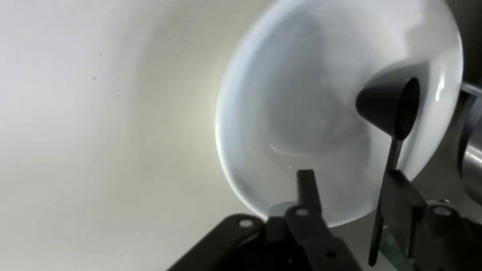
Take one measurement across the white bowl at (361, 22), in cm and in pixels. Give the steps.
Real span: about 13.8 cm
Edge pixels: (229, 182), (447, 7)
Span in pixels = sqrt((447 - 229)^2 + (182 - 7)^2) = 280 px
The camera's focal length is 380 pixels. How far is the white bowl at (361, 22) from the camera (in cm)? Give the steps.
Distance = focal length * real span / span in pixels = 380 * 13.8 / 280 = 18.7 cm
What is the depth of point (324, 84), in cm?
21.3
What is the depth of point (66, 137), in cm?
17.3
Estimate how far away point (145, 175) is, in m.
0.198
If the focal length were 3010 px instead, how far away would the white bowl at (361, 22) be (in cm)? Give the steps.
Distance = focal length * real span / span in pixels = 3010 * 13.8 / 280 = 148.3 cm
